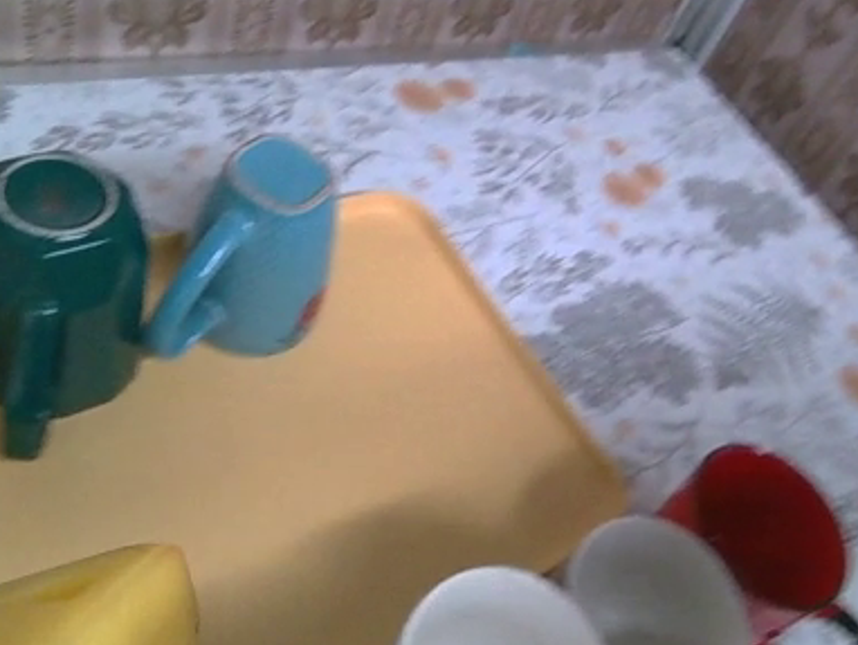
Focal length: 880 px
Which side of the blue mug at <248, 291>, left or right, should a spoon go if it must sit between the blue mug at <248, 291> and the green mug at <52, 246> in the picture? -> Left
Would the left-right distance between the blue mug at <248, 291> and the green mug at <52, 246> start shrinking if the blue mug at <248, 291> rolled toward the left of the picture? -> Yes
